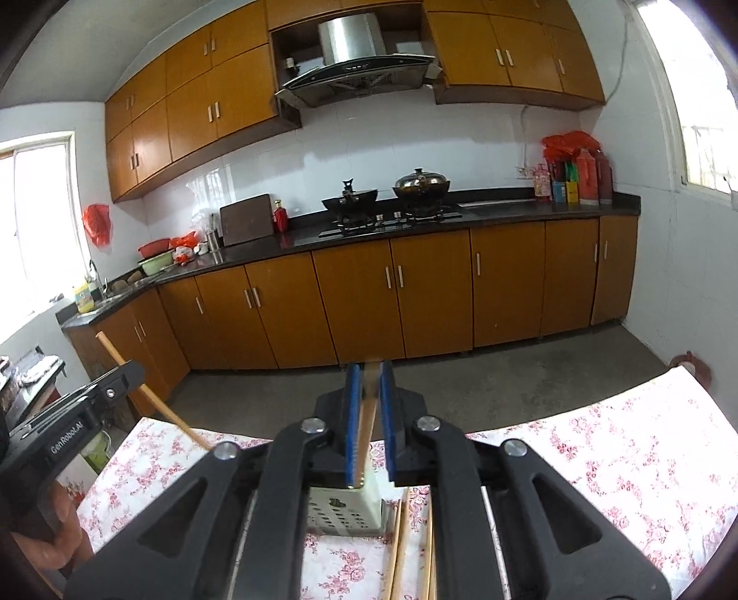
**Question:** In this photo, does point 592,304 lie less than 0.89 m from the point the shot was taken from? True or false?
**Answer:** false

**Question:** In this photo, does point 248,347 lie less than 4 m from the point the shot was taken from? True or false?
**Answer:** true

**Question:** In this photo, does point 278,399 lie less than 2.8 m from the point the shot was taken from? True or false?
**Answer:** true

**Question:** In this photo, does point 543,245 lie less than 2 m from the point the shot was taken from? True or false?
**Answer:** true

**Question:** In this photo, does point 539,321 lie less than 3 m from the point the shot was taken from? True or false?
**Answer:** true

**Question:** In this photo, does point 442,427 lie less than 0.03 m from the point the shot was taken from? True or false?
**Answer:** false

